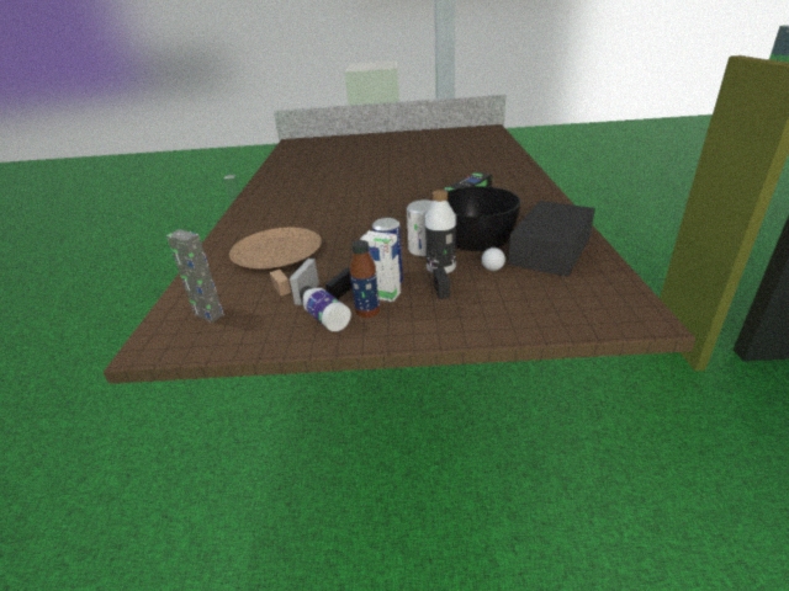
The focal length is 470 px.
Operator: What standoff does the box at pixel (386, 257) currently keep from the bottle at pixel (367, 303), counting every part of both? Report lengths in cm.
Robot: 2
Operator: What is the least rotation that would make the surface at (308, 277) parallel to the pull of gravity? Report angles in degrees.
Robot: 1
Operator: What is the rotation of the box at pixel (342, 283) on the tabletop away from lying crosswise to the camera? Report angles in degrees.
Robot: 59
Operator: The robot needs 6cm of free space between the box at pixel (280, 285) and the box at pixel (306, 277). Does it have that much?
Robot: No.
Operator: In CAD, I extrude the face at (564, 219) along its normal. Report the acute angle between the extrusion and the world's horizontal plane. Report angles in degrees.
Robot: 90
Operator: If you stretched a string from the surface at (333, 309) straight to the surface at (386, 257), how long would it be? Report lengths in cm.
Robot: 14
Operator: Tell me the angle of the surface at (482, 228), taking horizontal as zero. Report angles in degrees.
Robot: 81
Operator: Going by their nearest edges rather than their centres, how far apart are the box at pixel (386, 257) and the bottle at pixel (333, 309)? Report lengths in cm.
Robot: 7
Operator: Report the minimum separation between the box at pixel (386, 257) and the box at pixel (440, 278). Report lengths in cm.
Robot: 7
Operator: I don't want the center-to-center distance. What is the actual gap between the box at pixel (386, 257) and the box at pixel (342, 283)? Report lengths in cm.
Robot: 4
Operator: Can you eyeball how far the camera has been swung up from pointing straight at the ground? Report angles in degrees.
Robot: 58
